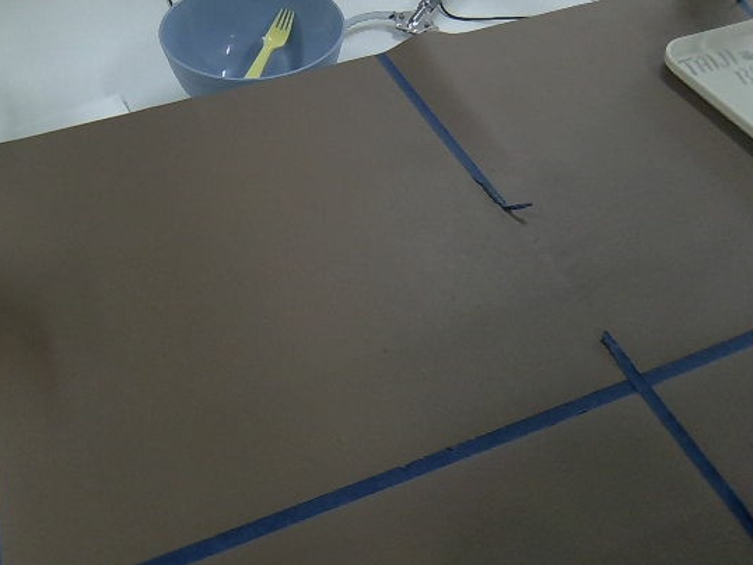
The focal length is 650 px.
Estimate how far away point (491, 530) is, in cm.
36.4
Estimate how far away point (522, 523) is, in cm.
36.6
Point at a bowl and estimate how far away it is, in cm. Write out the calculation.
Position in the image: (210, 32)
Edge pixels: (165, 50), (339, 9)
Apparent size = √((339 − 165)² + (50 − 9)²) = 179 px
Physical size ≈ 19.3 cm
Distance = focal length × physical size ÷ apparent size = 650 × 19.3 ÷ 179 = 70.1 cm
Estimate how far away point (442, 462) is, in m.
0.39
